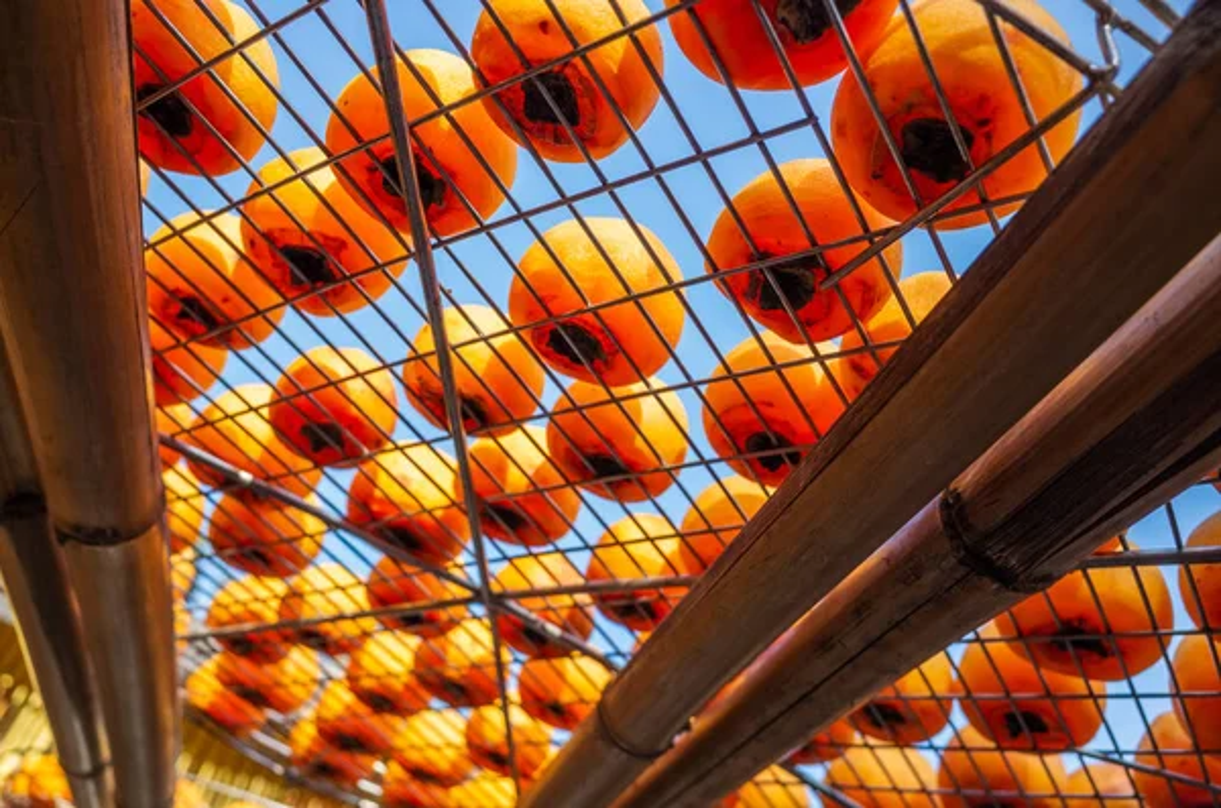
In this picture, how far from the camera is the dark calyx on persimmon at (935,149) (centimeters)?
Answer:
40.5 cm
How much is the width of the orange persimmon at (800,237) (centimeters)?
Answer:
7.0 cm
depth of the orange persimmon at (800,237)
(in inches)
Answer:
17.7 in
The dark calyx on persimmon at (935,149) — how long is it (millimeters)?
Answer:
27 mm
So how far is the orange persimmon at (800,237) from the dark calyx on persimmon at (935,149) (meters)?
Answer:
0.063 m
